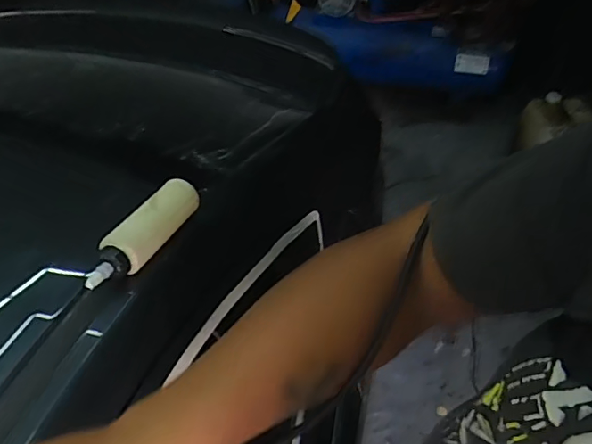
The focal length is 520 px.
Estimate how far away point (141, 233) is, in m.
0.602
